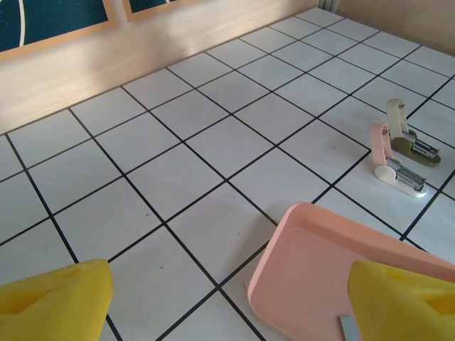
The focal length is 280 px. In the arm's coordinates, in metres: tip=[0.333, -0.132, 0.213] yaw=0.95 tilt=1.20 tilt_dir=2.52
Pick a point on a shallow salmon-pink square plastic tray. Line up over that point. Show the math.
Shallow salmon-pink square plastic tray: pixel (297, 289)
Going straight down, the gripper lands: below the image
Error right in the image: about 0.071 m
Error up in the image: about 0.066 m
Image right, in the arm's axes = (cos(yaw), sin(yaw)) = (cos(0.95), sin(0.95)) = (0.582, 0.813)
Image up, in the arm's axes = (-sin(yaw), cos(yaw)) = (-0.813, 0.582)
Move = error right * image right + error up * image up = 0.071 * (0.582, 0.813) + 0.066 * (-0.813, 0.582) = (-0.012, 0.096) m
New position = tip + move = (0.333, -0.132) + (-0.012, 0.096) = (0.321, -0.036) m
Distance to move = sqrt((-0.012)^2 + 0.096^2) = 0.097 m
Already lined up (within 0.02 m)? 0.097 >= 0.02, so no
